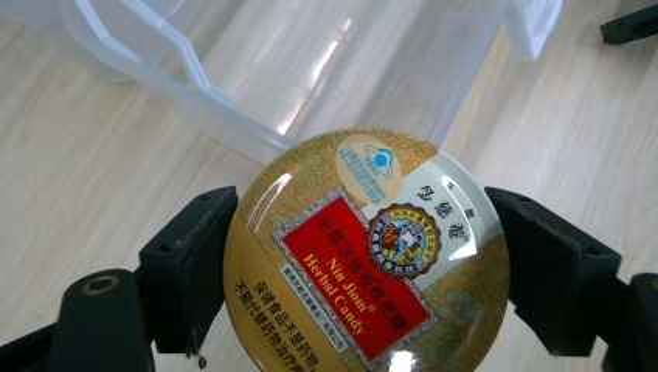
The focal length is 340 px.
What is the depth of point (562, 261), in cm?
6.9
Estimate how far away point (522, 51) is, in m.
0.20
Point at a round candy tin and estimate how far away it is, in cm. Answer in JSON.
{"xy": [367, 265], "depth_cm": 7.5}
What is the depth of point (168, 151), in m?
0.24
